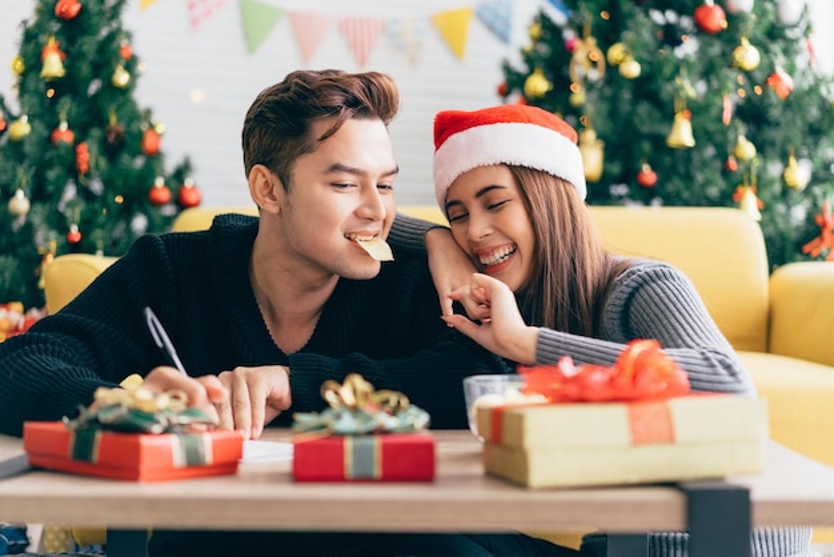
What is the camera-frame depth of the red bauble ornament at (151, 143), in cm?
369.3
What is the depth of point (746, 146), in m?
3.567
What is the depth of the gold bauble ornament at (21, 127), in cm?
359.6
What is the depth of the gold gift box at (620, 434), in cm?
85.3
